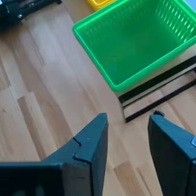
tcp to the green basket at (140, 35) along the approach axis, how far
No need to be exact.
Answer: about 10 inches
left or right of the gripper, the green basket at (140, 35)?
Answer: right
